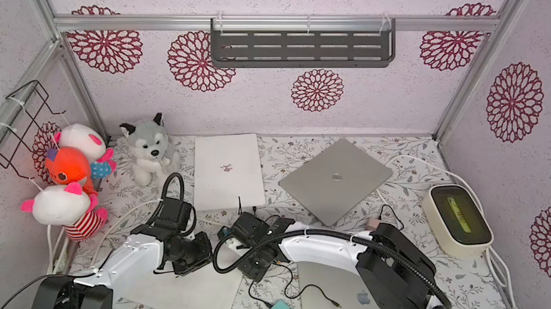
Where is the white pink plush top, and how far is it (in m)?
(82, 137), 0.952 m
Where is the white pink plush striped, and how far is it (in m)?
(71, 206), 0.821 m
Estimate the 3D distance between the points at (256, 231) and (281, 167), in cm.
44.3
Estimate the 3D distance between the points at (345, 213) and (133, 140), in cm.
63.3
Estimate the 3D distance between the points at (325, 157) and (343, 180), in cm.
11.6
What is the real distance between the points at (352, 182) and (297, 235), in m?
0.517
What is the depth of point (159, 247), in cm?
62.3
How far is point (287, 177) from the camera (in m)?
1.126
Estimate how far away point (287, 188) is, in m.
1.095
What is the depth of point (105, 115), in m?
1.203
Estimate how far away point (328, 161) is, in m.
1.170
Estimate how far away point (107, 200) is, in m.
1.072
